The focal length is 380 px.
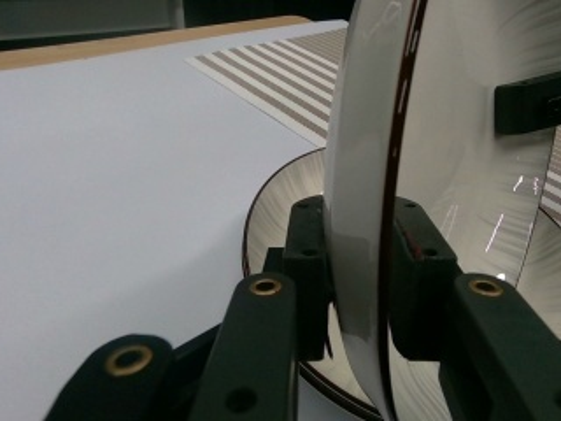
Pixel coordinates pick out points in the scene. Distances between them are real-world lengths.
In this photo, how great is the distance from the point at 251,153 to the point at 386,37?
0.246 metres

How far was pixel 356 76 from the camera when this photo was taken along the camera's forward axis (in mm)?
68

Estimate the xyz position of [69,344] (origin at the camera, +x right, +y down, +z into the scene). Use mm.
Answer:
(-95, 61, 180)

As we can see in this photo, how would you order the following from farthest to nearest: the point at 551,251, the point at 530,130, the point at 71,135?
the point at 71,135 → the point at 551,251 → the point at 530,130

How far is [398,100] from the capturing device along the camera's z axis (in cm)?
6.2

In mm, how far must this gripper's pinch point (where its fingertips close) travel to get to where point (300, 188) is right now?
104

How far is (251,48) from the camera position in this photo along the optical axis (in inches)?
18.40

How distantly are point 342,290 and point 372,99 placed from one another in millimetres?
39

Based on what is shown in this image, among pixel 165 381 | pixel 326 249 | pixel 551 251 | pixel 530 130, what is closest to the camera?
pixel 165 381

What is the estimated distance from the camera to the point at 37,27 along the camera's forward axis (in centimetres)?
143.8

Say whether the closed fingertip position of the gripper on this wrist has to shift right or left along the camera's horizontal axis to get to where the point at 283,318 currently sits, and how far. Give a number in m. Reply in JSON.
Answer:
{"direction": "left", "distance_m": 0.020}

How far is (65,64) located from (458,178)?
38.5cm

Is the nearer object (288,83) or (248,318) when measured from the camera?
(248,318)

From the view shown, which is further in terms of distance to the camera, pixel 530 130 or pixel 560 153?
pixel 560 153

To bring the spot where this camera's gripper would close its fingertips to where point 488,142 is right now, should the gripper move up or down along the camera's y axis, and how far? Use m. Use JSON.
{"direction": "up", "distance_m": 0.042}

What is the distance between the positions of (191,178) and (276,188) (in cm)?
9.7

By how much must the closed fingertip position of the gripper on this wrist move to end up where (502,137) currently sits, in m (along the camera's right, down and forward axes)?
(0.092, -0.045, 0.071)

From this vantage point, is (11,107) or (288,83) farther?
(288,83)

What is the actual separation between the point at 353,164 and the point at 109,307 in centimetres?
16.9

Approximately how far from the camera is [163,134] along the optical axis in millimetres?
314

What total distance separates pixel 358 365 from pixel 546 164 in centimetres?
17.3

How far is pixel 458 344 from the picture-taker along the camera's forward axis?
68mm

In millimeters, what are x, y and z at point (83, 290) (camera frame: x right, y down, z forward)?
(-99, 41, 202)

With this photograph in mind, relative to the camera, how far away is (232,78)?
40.0 centimetres

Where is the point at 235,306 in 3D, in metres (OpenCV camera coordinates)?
(-0.008, 0.017, 0.068)

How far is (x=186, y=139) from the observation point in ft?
1.022

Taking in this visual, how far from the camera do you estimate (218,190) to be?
269mm
